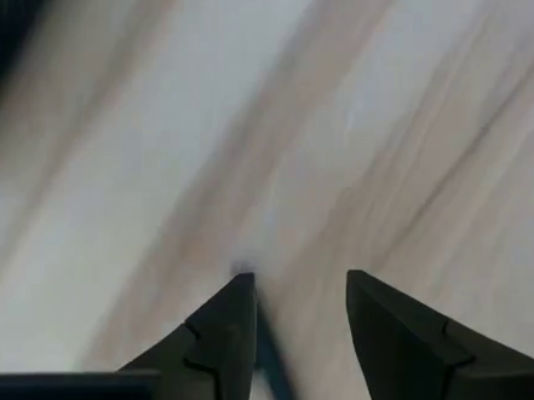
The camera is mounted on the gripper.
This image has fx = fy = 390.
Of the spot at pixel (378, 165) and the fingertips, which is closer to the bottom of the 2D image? the fingertips
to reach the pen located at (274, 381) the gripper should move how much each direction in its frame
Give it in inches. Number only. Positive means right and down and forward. (0, 2, 1)
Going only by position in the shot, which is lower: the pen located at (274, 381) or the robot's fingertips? the pen located at (274, 381)
